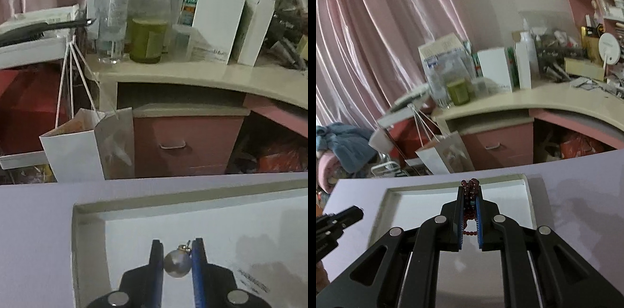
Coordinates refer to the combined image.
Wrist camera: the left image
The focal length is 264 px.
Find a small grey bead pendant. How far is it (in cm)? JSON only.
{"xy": [176, 264], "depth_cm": 12.0}
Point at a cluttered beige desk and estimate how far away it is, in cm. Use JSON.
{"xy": [264, 84], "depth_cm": 57.8}
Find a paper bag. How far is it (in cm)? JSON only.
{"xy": [89, 148], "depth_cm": 47.4}
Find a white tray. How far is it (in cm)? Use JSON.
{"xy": [299, 234], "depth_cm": 27.2}
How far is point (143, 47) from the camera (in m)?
0.497
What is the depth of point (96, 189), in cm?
27.2
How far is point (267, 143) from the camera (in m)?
0.971
